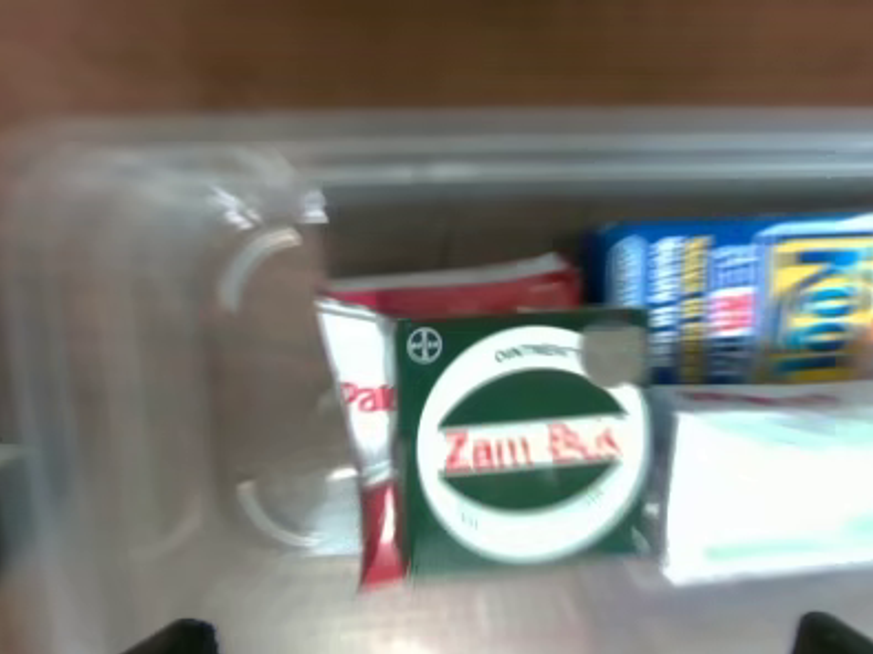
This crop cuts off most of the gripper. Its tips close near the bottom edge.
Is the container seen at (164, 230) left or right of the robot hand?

left

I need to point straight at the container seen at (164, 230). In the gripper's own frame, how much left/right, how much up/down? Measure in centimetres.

9.5 centimeters left, 2.4 centimeters up

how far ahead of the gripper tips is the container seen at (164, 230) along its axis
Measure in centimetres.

14.1 centimeters

